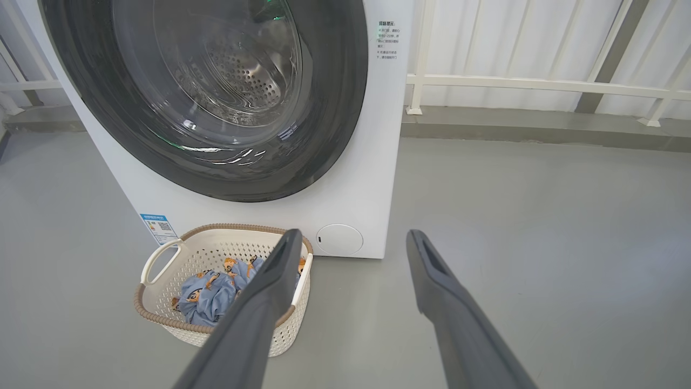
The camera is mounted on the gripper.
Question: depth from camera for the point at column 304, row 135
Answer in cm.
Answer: 41.6

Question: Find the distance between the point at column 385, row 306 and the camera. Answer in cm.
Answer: 55.6

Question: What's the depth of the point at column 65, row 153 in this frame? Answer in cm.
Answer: 117.4

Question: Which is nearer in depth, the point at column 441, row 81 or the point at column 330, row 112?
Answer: point at column 330, row 112

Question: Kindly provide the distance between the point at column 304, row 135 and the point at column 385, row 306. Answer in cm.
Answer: 38.2

